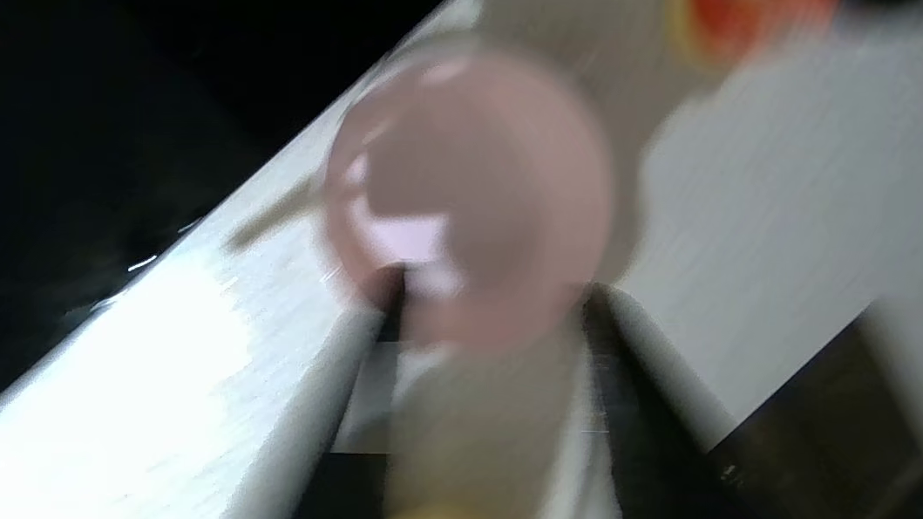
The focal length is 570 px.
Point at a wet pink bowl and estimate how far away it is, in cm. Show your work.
Position in the image: (466, 180)
Edge pixels: (444, 342), (487, 49)
Size in pixels = sqrt((487 - 444)**2 + (342 - 49)**2) = 296 px
Actual size ~ 14.1 cm
Distance = focal length * actual size / size in pixels = 570 * 14.1 / 296 = 27.2 cm
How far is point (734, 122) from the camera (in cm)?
29.5
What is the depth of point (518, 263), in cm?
28.6
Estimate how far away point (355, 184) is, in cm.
26.6
